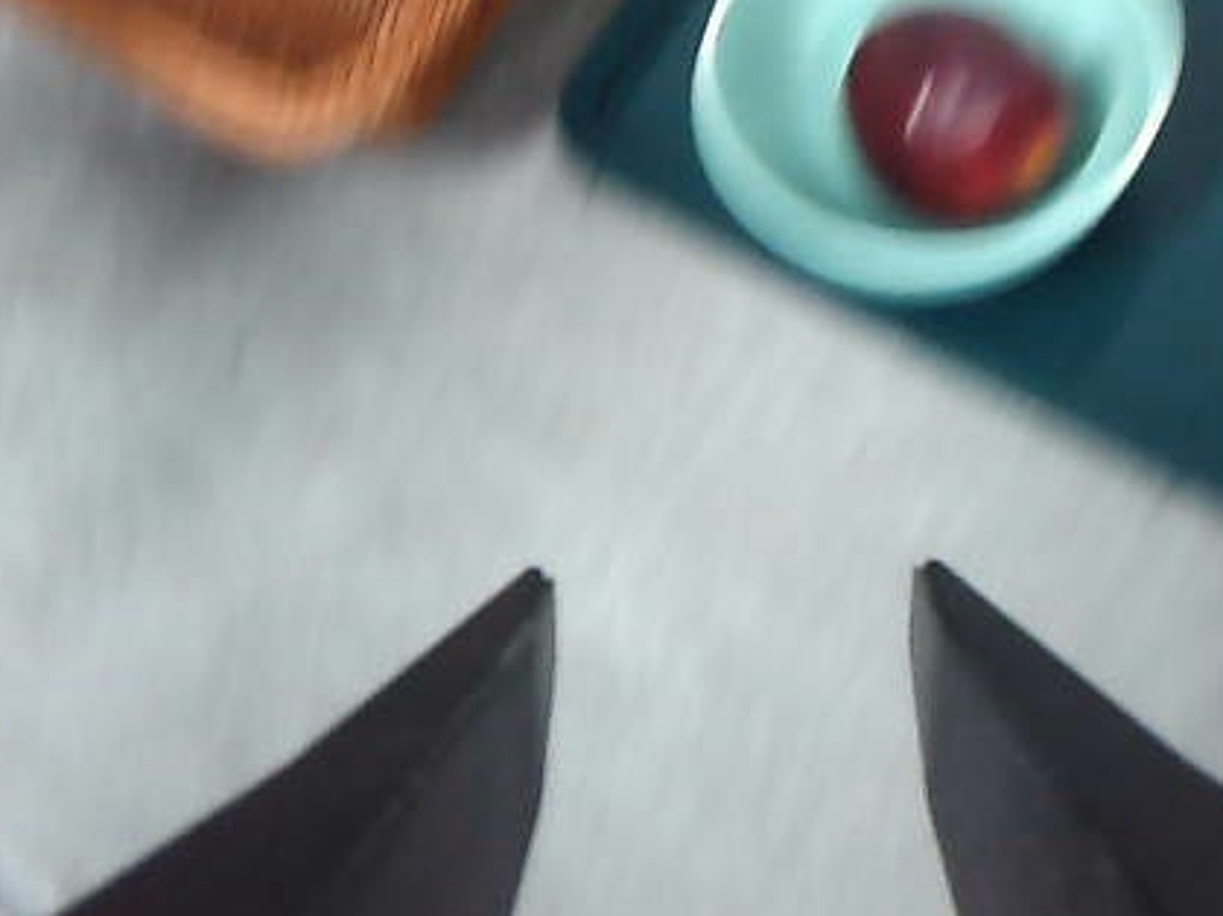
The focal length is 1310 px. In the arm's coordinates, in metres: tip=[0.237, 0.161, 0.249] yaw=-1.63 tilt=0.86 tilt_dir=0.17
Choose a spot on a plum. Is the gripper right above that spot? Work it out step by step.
Plum: pixel (953, 112)
Where the gripper would land: (952, 818)
Error right in the image: about 0.015 m
Error up in the image: about 0.164 m
Image right, in the arm's axes = (cos(yaw), sin(yaw)) = (cos(-1.63), sin(-1.63)) = (-0.059, -0.998)
Image up, in the arm's axes = (-sin(yaw), cos(yaw)) = (0.998, -0.059)
Move = error right * image right + error up * image up = 0.015 * (-0.059, -0.998) + 0.164 * (0.998, -0.059) = (0.163, -0.025) m
Target = tip + move = (0.237, 0.161) + (0.163, -0.025) = (0.400, 0.136) m
Length of the move = sqrt(0.163^2 + (-0.025)^2) = 0.165 m
Lined up (within 0.02 m)? 0.165 >= 0.02, so no
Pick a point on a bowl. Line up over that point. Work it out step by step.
Bowl: pixel (774, 135)
Where the gripper would land: (952, 818)
Error right in the image: about -0.033 m
Error up in the image: about 0.173 m
Image right, in the arm's axes = (cos(yaw), sin(yaw)) = (cos(-1.63), sin(-1.63)) = (-0.059, -0.998)
Image up, in the arm's axes = (-sin(yaw), cos(yaw)) = (0.998, -0.059)
Move = error right * image right + error up * image up = -0.033 * (-0.059, -0.998) + 0.173 * (0.998, -0.059) = (0.175, 0.023) m
Target = tip + move = (0.237, 0.161) + (0.175, 0.023) = (0.412, 0.184) m
Length of the move = sqrt(0.175^2 + 0.023^2) = 0.177 m
Lined up before the move (within 0.02 m)? 0.177 >= 0.02, so no
